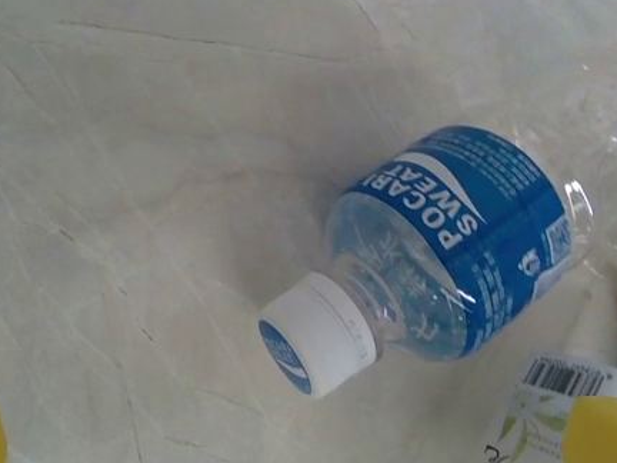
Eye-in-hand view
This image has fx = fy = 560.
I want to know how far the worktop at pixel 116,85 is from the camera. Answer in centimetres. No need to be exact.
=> 17 centimetres
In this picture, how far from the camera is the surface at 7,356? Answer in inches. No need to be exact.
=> 6 inches
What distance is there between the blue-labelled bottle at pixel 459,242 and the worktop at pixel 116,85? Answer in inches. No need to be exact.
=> 4 inches
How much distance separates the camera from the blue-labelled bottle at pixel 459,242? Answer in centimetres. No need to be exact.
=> 15 centimetres
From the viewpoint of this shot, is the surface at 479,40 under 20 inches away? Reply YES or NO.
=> YES
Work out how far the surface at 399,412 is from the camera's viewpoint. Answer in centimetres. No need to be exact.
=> 21 centimetres
